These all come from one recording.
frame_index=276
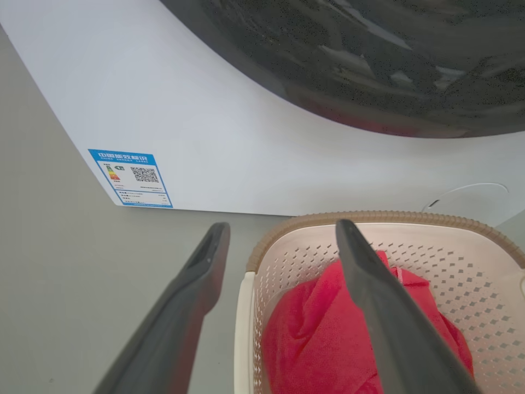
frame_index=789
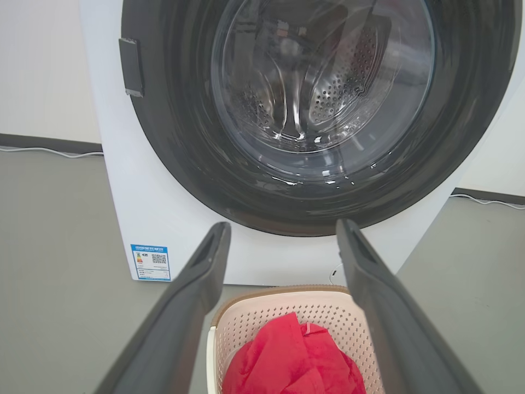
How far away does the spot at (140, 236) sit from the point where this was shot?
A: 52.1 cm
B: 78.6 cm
A: 52.1 cm

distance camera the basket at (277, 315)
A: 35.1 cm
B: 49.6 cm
B: 49.6 cm

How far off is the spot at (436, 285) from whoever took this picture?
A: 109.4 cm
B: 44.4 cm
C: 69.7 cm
C: 69.7 cm

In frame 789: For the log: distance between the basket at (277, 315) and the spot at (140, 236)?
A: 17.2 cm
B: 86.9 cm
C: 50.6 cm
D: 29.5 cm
D: 29.5 cm

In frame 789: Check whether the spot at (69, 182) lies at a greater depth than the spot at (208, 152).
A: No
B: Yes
B: Yes

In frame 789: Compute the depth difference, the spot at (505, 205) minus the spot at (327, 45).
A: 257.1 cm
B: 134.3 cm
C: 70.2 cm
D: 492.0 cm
C: 70.2 cm

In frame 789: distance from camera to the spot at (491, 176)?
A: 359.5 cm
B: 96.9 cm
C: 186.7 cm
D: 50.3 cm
B: 96.9 cm

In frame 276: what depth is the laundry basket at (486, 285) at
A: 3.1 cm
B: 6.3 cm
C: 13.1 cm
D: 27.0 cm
D: 27.0 cm

